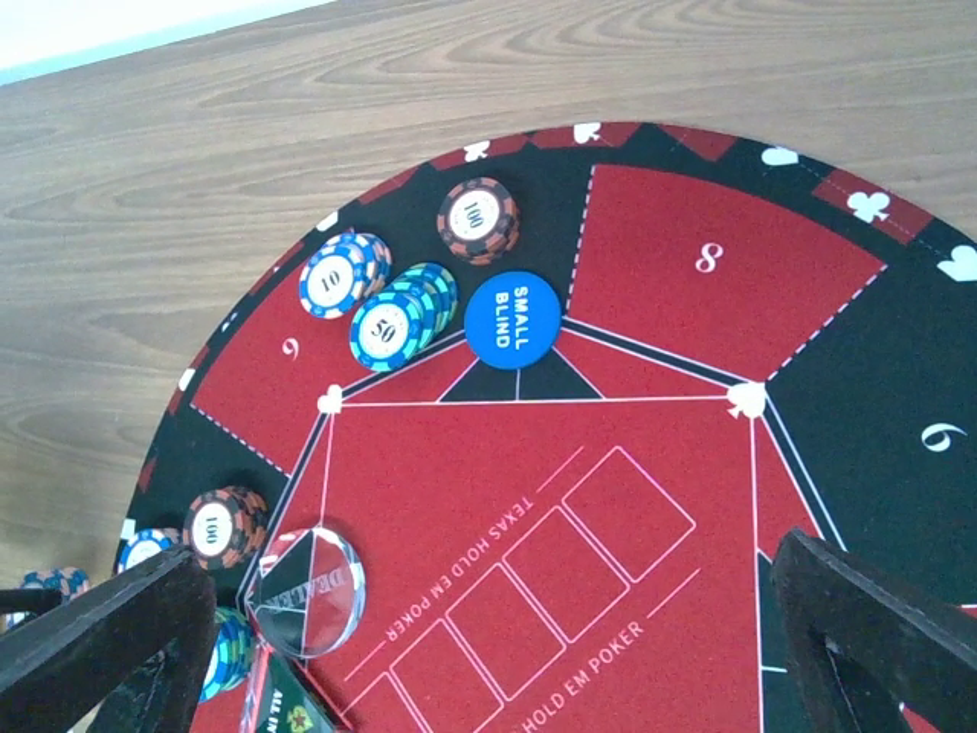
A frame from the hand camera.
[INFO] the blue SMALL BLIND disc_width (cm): 4.8
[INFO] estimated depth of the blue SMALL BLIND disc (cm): 28.6
